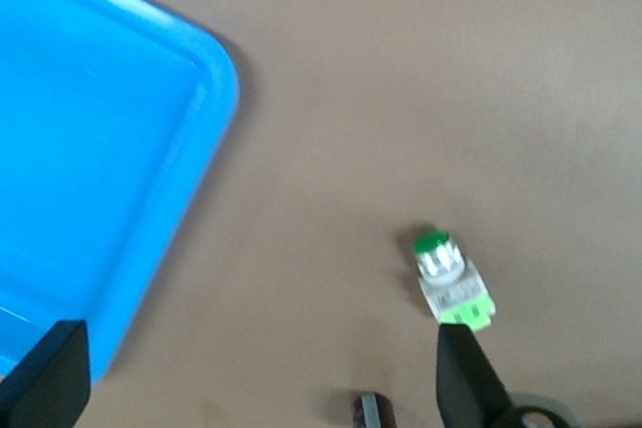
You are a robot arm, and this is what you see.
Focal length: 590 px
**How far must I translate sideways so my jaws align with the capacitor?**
Right 5.9 cm

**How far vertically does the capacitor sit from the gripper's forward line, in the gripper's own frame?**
Down 14.7 cm

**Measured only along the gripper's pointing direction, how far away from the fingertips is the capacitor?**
20.7 cm

